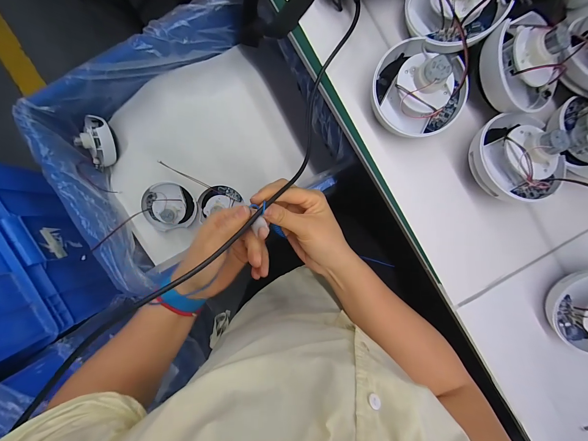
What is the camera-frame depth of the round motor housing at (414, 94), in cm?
28.7
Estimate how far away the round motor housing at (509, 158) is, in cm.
29.9
